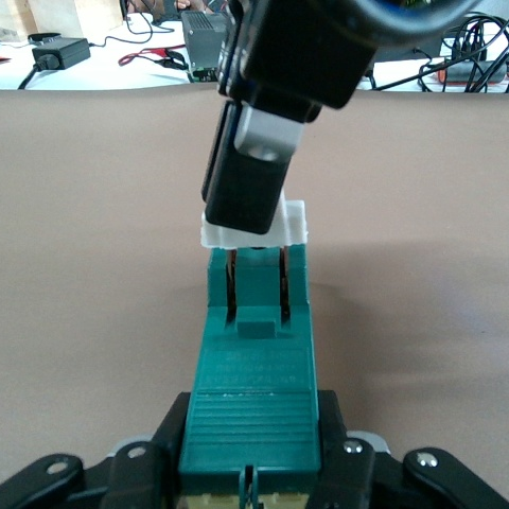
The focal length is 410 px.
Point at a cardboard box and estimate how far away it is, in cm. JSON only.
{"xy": [73, 18], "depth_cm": 81.5}
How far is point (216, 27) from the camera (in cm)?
63.2
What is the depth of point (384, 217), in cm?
28.7
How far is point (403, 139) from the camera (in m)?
0.405
